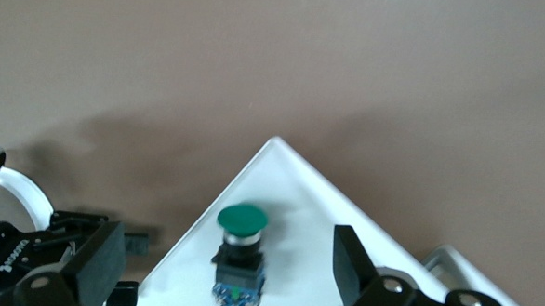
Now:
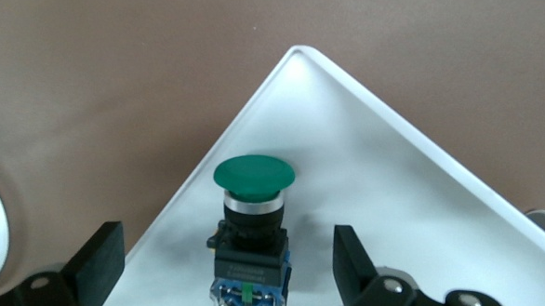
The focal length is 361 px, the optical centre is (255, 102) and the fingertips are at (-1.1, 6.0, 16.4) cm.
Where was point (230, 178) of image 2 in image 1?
[227, 221]
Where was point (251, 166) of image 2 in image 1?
[241, 214]
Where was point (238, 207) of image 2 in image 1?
[232, 239]
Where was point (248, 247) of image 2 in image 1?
[236, 264]
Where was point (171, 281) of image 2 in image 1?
[185, 284]
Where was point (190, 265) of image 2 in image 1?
[198, 274]
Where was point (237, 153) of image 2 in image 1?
[232, 203]
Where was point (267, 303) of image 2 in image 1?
[247, 300]
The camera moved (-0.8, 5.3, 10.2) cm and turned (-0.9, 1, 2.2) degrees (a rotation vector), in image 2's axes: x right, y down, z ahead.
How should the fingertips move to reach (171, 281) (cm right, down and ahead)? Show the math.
Same point in image 1: (185, 284)
Lens distortion: small, but the parallax is too slight for a reliable depth
Depth by eye: about 23.1 cm
Right of the camera = (x - centre x) * depth / focal length = (171 - 255) * 23.1 / 361 = -5.4 cm
Down from the camera = (y - centre y) * depth / focal length = (281 - 102) * 23.1 / 361 = 11.5 cm
From the fingertips = (right, down, depth) - fingertips = (-5.4, 11.5, 23.1) - (-1.1, 6.0, 16.4) = (-4.3, 5.5, 6.7) cm
Between the fingers? no
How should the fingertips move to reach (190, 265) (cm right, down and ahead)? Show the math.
Same point in image 1: (198, 274)
Lens distortion: small
With the camera's turn undone = (198, 274) rotated by (0.9, -1, -2.2) degrees = (198, 270)
Disparity in x = 198 - 190 = 8 px, too small to triangulate
Depth by eye: about 22.7 cm
Right of the camera = (x - centre x) * depth / focal length = (190 - 255) * 22.7 / 361 = -4.1 cm
Down from the camera = (y - centre y) * depth / focal length = (265 - 102) * 22.7 / 361 = 10.2 cm
From the fingertips = (right, down, depth) - fingertips = (-4.1, 10.2, 22.7) - (-1.1, 6.0, 16.4) = (-3.0, 4.2, 6.3) cm
Between the fingers? no
